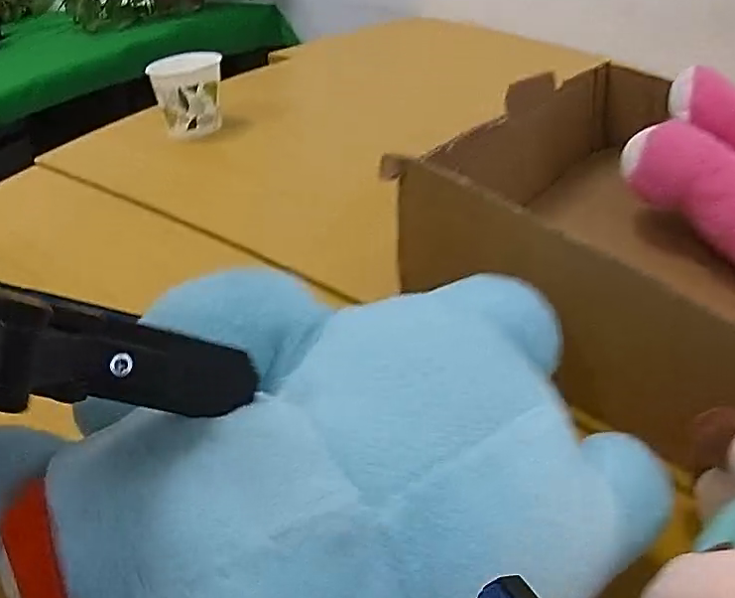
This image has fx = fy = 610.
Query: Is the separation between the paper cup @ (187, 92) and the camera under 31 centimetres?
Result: No
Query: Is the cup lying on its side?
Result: No, the cup is standing upright.
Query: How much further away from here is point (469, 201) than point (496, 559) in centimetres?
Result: 11.7 centimetres
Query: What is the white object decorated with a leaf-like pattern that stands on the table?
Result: A disposable cup
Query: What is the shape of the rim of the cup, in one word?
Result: Round
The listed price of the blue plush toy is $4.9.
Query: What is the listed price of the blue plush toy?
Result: The listed price of the blue plush toy is $4.9.
